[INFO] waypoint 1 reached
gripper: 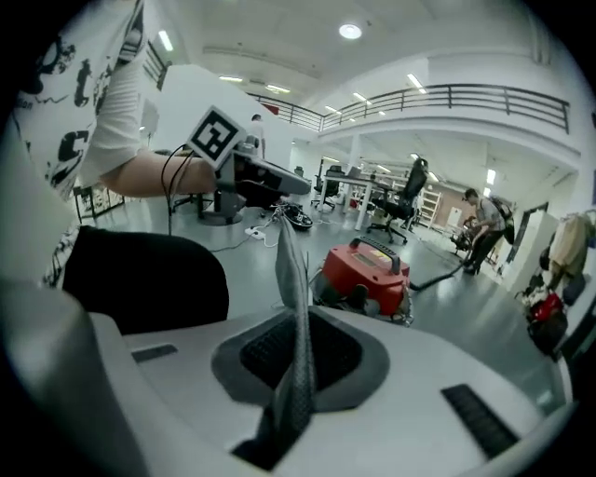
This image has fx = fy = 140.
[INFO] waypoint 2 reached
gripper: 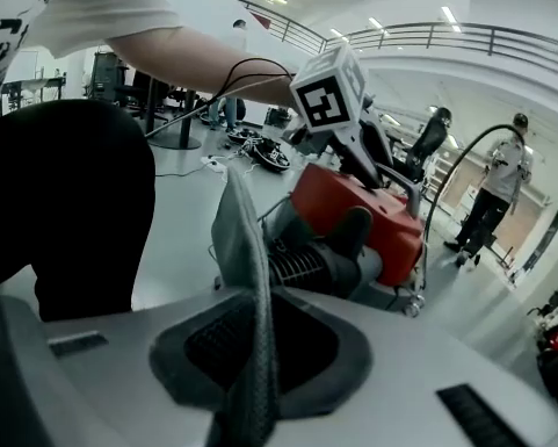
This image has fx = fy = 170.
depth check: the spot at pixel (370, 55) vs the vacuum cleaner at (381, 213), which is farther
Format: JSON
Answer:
{"result": "spot at pixel (370, 55)"}
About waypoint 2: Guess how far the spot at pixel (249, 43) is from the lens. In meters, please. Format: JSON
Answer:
{"result_m": 2.62}
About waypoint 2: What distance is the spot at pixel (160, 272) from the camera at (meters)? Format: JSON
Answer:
{"result_m": 0.49}
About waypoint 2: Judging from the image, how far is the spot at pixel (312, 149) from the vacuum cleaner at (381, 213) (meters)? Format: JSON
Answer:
{"result_m": 0.14}
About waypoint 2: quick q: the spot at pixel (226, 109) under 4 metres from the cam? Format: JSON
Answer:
{"result": true}
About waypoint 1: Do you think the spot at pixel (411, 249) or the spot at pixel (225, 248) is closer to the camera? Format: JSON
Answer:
{"result": "spot at pixel (225, 248)"}
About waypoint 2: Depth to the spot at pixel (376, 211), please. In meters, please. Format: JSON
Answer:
{"result_m": 0.18}
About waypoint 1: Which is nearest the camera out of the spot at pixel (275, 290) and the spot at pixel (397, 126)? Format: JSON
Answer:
{"result": "spot at pixel (275, 290)"}
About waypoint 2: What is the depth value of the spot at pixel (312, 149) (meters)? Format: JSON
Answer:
{"result_m": 0.25}
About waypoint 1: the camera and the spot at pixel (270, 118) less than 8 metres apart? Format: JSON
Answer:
{"result": true}
